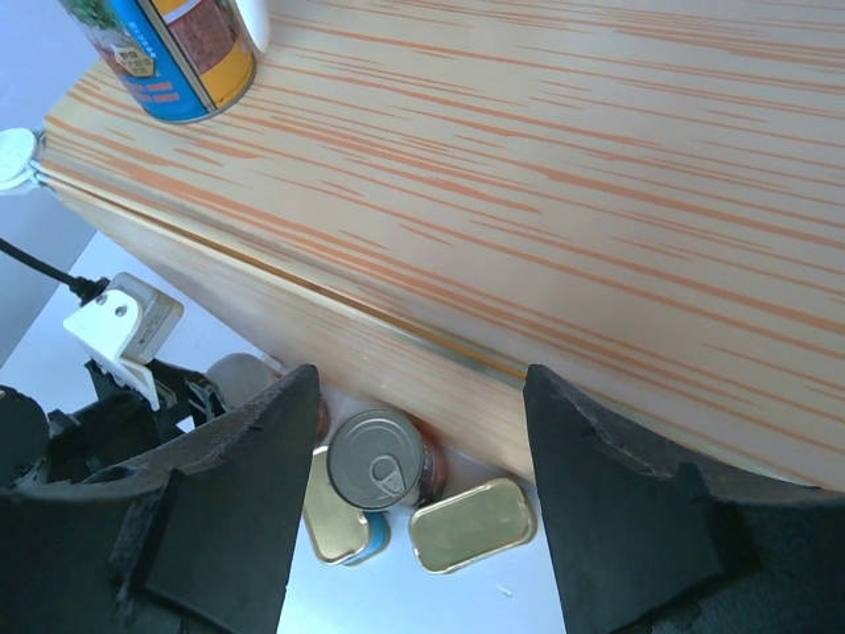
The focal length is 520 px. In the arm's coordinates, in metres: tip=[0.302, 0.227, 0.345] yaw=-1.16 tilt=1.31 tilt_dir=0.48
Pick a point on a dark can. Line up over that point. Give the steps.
Dark can: pixel (386, 462)
Going straight down, the gripper lands at: (504, 480)
Offset right in the image ≈ -0.082 m
Offset up in the image ≈ 0.009 m
Image right, in the arm's axes = (cos(yaw), sin(yaw)) = (cos(-1.16), sin(-1.16)) = (0.399, -0.917)
Image up, in the arm's axes = (-sin(yaw), cos(yaw)) = (0.917, 0.399)
Move = offset right * image right + offset up * image up = -0.082 * (0.399, -0.917) + 0.009 * (0.917, 0.399) = (-0.024, 0.079) m
Target = tip + move = (0.302, 0.227) + (-0.024, 0.079) = (0.278, 0.306) m
Distance to move = sqrt((-0.024)^2 + 0.079^2) = 0.083 m
Lined up before moving (within 0.02 m)? 0.083 >= 0.02, so no
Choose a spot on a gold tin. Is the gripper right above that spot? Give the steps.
Gold tin: pixel (456, 531)
Going straight down, the gripper lands at: (504, 480)
Offset right in the image ≈ -0.041 m
Offset up in the image ≈ -0.038 m
Image right, in the arm's axes = (cos(yaw), sin(yaw)) = (cos(-1.16), sin(-1.16)) = (0.399, -0.917)
Image up, in the arm's axes = (-sin(yaw), cos(yaw)) = (0.917, 0.399)
Move = offset right * image right + offset up * image up = -0.041 * (0.399, -0.917) + (-0.038) * (0.917, 0.399) = (-0.051, 0.022) m
Target = tip + move = (0.302, 0.227) + (-0.051, 0.022) = (0.251, 0.249) m
Distance to move = sqrt((-0.051)^2 + 0.022^2) = 0.056 m
Lined up (within 0.02 m)? 0.056 >= 0.02, so no
